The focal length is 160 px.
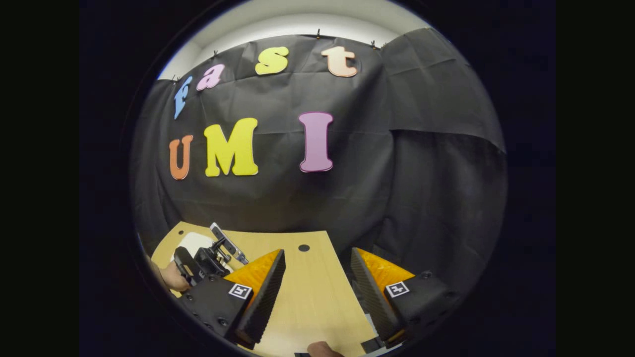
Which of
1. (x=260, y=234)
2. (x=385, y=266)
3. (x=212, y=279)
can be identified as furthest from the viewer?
(x=260, y=234)

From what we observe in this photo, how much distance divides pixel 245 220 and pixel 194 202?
1.233 feet

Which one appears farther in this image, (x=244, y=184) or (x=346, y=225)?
(x=346, y=225)

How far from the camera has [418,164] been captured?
723mm

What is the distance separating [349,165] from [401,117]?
45.9 cm

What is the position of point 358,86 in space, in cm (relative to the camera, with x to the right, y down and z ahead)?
(22.1, -60.2, 69.7)

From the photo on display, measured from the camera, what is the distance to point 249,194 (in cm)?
72.8

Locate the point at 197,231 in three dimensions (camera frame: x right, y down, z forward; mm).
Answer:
(-741, 342, 684)

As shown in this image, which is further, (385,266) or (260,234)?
(260,234)

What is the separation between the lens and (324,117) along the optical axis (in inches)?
27.66

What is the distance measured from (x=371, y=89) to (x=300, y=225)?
1.000 m

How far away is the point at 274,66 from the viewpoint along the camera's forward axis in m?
0.620

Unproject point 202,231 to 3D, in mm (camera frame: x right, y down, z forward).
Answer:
(-703, 341, 694)

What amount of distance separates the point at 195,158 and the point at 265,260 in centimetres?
89.9

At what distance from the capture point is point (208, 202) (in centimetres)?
72.6

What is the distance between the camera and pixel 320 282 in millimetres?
466

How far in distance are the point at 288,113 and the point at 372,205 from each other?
2.426 ft

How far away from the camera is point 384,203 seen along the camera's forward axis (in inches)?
35.66

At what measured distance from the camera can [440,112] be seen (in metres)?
0.513

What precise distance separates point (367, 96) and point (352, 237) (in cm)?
97.9

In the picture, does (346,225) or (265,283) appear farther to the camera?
(346,225)

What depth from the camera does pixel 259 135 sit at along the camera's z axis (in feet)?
2.245

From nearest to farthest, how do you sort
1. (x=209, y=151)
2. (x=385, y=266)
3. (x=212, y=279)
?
(x=212, y=279) → (x=385, y=266) → (x=209, y=151)
